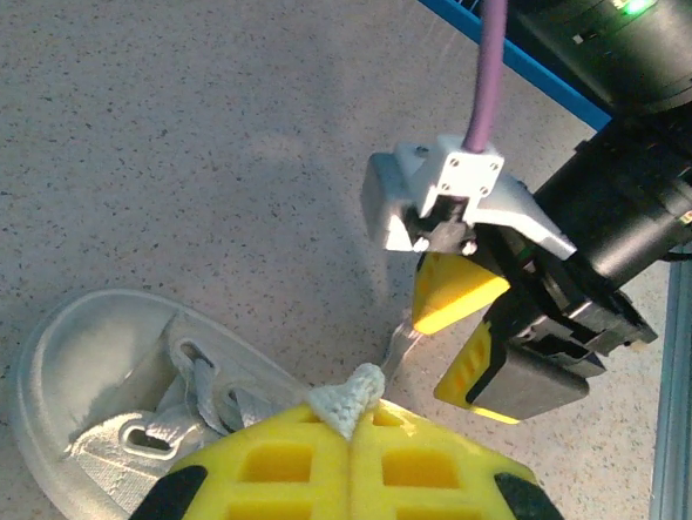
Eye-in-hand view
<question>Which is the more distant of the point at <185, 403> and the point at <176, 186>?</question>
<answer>The point at <176, 186></answer>
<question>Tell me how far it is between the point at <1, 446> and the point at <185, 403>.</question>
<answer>9.4 cm</answer>
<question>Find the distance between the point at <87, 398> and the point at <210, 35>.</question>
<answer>32.5 cm</answer>
